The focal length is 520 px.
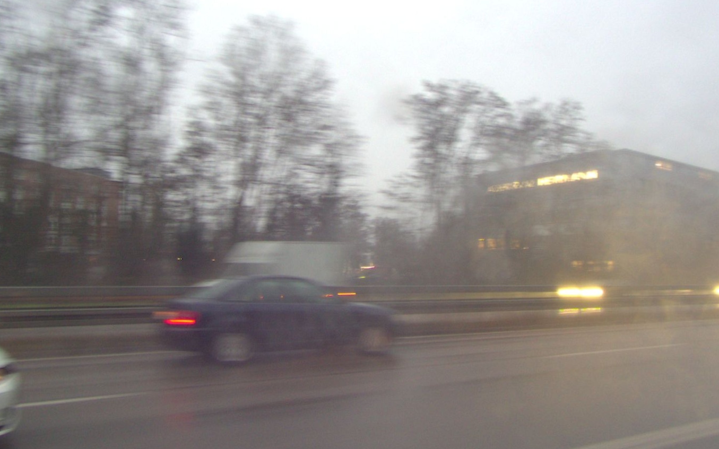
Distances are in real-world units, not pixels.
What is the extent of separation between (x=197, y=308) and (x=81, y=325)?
5.20 feet

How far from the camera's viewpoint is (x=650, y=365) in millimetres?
8316

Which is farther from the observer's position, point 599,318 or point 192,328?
point 599,318

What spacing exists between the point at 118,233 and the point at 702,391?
35943 millimetres

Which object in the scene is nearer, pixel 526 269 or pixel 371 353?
pixel 371 353

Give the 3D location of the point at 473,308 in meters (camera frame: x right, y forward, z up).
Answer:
(3.21, 15.15, -2.31)

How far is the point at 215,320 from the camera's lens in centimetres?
765

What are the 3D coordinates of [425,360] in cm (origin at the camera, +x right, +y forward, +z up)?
(106, 853, -214)

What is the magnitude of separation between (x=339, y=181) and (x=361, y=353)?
3575 cm

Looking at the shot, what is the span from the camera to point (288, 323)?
8.31 m

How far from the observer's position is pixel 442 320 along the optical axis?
14.6 meters

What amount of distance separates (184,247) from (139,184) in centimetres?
698

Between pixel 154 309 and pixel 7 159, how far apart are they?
25640 millimetres

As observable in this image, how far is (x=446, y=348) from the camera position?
984cm

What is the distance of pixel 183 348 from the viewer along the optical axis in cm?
740

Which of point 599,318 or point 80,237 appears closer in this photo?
point 599,318

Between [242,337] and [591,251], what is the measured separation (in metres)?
44.9

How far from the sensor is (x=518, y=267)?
4415 cm

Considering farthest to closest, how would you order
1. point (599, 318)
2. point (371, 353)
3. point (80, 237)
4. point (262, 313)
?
point (80, 237) → point (599, 318) → point (371, 353) → point (262, 313)

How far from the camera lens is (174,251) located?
3552cm

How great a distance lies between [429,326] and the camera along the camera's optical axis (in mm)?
13682

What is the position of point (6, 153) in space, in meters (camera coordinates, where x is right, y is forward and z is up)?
(-20.54, 28.74, 3.98)

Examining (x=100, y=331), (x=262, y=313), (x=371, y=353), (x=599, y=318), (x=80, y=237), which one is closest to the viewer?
(x=100, y=331)
